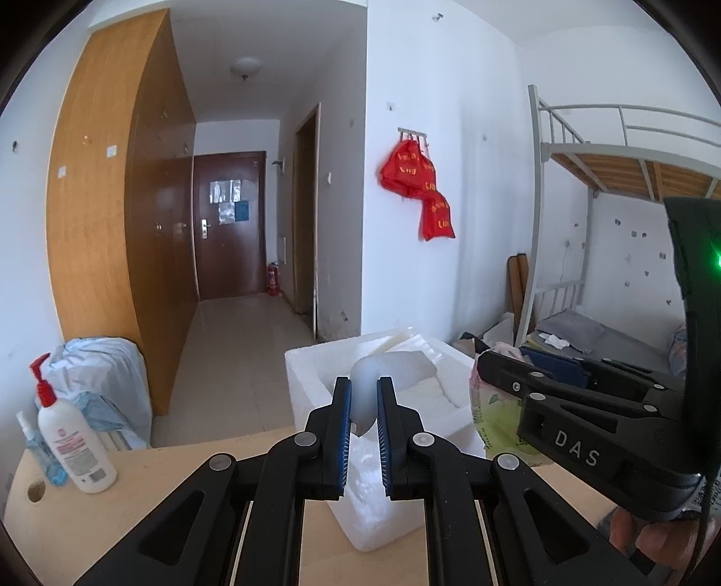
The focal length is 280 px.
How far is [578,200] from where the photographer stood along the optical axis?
5.062 feet

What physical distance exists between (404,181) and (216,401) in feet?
5.518

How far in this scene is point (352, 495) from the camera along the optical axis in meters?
0.172

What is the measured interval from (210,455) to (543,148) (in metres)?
1.621

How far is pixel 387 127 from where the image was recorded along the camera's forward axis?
4.190ft

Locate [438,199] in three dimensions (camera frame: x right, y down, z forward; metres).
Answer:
(0.438, -0.662, 1.467)

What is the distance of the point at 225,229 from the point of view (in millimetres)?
3283

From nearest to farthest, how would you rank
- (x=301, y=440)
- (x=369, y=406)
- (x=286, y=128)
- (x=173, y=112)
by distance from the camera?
(x=301, y=440), (x=369, y=406), (x=173, y=112), (x=286, y=128)

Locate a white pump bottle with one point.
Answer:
(72, 442)

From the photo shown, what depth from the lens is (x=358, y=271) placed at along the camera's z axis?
1531 mm

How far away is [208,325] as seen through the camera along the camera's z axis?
2.625m

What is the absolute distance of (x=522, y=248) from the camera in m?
2.101

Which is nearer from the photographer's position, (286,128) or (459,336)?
(459,336)

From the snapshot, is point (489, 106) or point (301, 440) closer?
point (301, 440)

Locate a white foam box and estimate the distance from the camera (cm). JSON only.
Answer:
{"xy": [311, 383], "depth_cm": 23.5}

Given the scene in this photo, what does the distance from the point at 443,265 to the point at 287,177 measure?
213.7 centimetres

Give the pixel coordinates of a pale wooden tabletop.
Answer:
(149, 492)

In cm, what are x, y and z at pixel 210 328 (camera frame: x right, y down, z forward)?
(-157.6, 15.3, 257.6)

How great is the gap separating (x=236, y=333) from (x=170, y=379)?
969 millimetres

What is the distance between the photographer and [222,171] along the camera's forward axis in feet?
9.877
